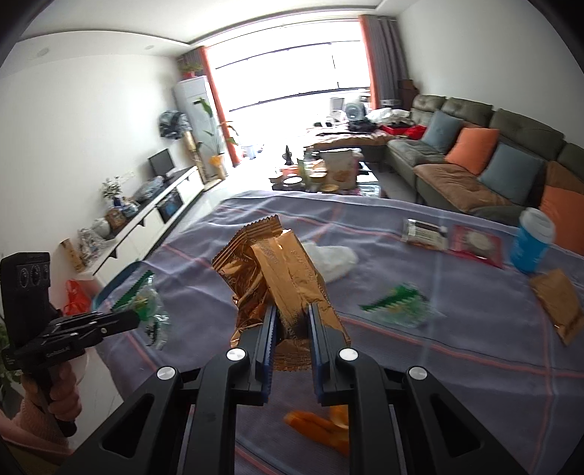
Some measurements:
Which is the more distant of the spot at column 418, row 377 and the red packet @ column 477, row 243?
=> the red packet @ column 477, row 243
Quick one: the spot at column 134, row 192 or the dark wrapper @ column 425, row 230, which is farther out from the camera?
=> the spot at column 134, row 192
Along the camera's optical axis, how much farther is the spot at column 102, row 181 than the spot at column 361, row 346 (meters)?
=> 1.41 metres
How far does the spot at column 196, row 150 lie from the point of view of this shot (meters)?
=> 2.96 metres
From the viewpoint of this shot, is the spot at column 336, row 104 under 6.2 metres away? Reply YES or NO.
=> YES
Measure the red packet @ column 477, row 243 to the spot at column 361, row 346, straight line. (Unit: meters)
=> 0.22 metres
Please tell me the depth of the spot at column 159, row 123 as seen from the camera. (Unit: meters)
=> 2.45 metres
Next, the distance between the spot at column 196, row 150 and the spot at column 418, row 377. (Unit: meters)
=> 3.49 metres
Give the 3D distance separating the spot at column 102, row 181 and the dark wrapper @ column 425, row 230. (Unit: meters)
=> 2.47 metres
